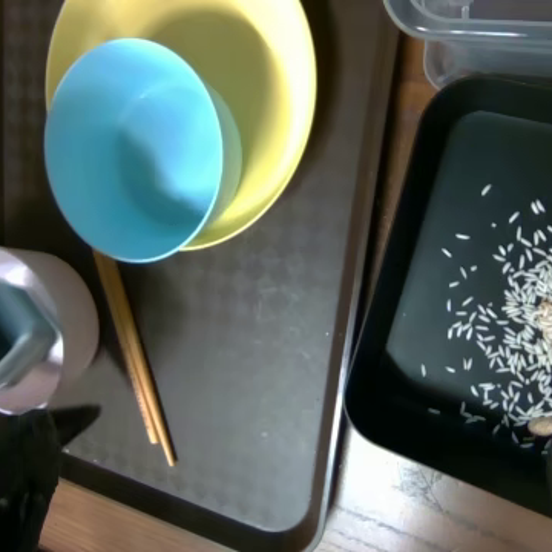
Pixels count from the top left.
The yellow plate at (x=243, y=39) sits 25.6 cm from the gripper's fingertips.
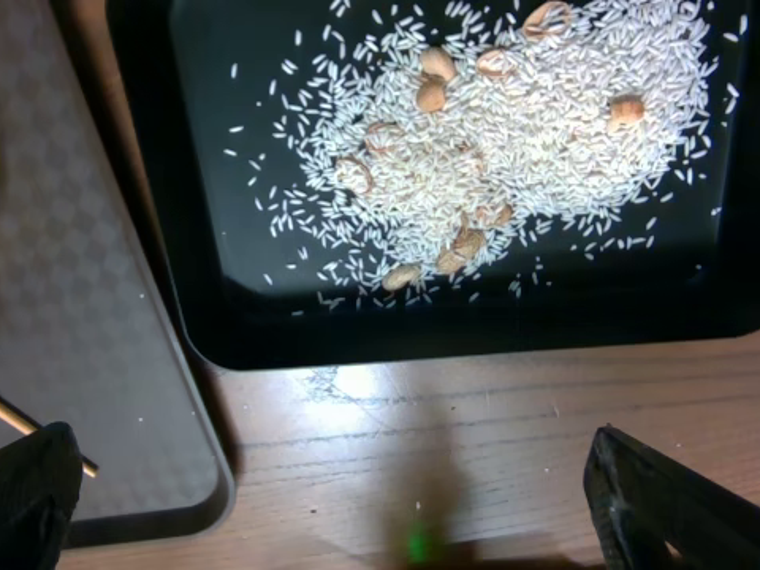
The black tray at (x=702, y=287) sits 24.7 cm from the gripper's fingertips.
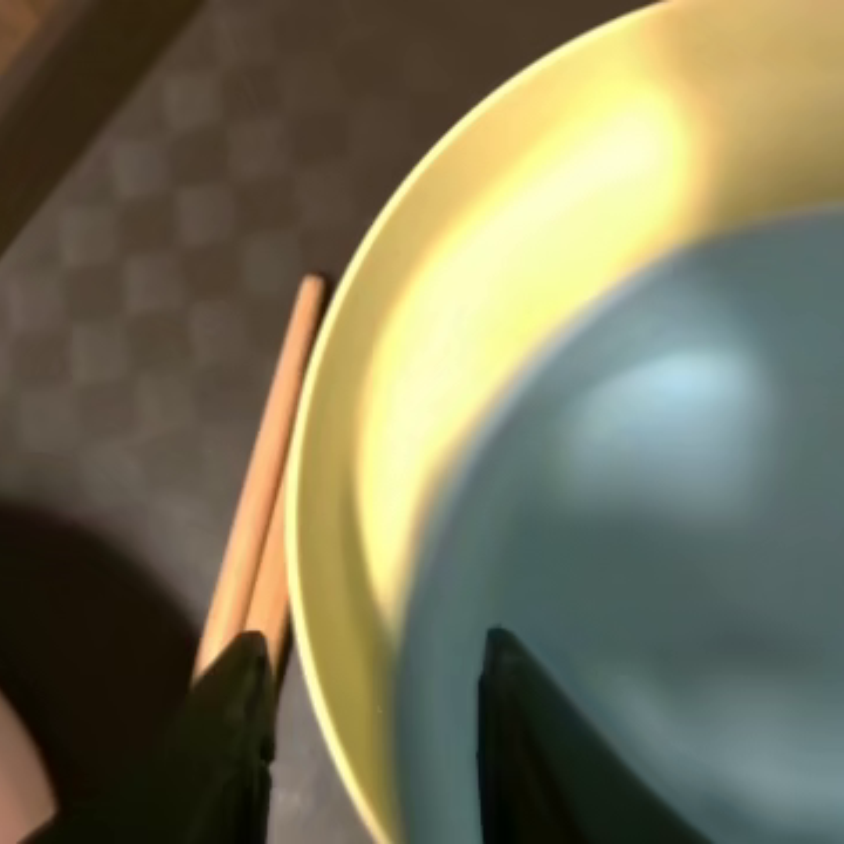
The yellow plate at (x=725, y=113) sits 11.2 cm from the gripper's fingertips.
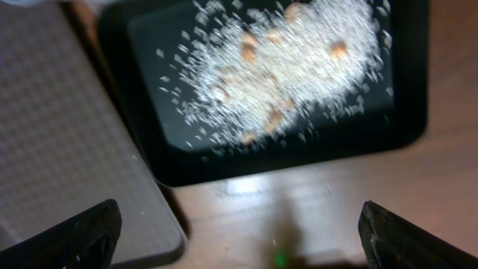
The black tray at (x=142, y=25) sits 22.8 cm from the gripper's fingertips.
